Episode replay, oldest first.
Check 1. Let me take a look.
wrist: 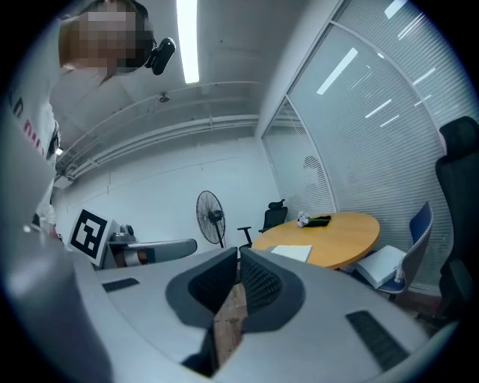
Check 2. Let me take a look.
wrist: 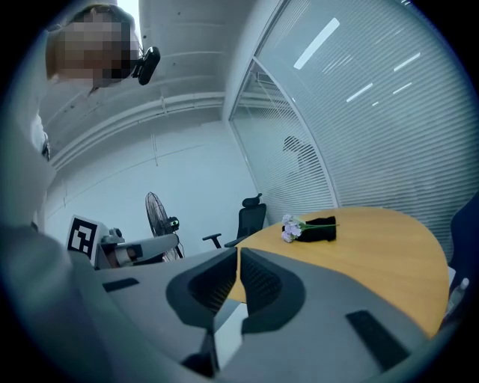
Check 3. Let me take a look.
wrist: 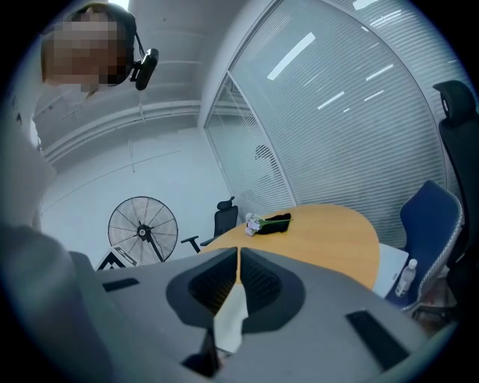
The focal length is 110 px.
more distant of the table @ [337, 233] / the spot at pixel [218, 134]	spot at pixel [218, 134]
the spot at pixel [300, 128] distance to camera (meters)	0.7
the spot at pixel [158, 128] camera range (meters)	1.7
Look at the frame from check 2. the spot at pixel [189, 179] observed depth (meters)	1.7
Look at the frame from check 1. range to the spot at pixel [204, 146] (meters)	2.4
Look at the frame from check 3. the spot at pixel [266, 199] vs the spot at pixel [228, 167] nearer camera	spot at pixel [266, 199]
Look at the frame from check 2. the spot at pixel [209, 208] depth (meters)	1.7
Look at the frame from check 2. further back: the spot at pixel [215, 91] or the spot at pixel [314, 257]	spot at pixel [215, 91]
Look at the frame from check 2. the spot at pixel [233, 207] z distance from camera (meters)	1.7
